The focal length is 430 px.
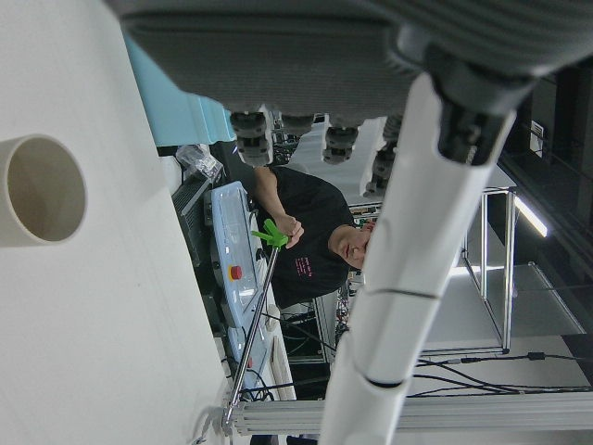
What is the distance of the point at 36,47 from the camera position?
0.441 m

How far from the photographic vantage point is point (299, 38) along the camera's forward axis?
74mm

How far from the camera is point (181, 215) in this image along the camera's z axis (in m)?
0.781

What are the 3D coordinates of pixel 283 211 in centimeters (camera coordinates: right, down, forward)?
(-5.1, -3.0, 146.1)

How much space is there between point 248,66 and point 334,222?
1.608m

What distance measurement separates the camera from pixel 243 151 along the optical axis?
177mm

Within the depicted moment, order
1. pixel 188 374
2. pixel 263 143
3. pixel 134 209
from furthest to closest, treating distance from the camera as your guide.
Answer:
pixel 188 374, pixel 134 209, pixel 263 143

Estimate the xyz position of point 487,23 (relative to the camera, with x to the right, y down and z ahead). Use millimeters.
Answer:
(27, -28, 60)

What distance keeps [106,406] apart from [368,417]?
483 mm

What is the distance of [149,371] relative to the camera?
23.16 inches

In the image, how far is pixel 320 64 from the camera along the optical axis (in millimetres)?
79

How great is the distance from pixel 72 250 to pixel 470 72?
48.3cm

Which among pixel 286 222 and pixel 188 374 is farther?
pixel 286 222

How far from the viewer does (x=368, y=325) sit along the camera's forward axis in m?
0.096

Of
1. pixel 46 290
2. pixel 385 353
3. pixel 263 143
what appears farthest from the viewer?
pixel 46 290

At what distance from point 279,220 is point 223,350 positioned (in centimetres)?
56.0

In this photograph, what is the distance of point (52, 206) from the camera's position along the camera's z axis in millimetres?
338

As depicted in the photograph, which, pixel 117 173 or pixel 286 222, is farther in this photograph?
pixel 286 222

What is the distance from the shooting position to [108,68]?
56.5 cm

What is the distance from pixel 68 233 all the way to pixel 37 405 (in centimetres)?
19.4

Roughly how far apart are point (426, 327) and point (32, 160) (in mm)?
326

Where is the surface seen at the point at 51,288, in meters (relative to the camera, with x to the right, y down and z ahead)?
(-0.247, 0.068, 0.429)

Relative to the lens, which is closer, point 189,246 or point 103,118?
point 103,118
